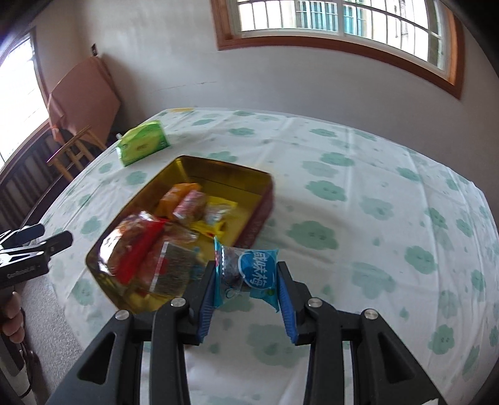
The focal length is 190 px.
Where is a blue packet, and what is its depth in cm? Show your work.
Pixel: (243, 270)
Opposite edges: (216, 274), (276, 274)
Apparent span = 276 - 216 = 60 px
Actual span: about 3.5 cm
Depth = focal length * actual span / apparent span = 190 * 3.5 / 60 = 11.1 cm
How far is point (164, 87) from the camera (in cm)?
130.0
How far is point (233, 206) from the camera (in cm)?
26.2
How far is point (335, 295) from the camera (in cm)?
18.5
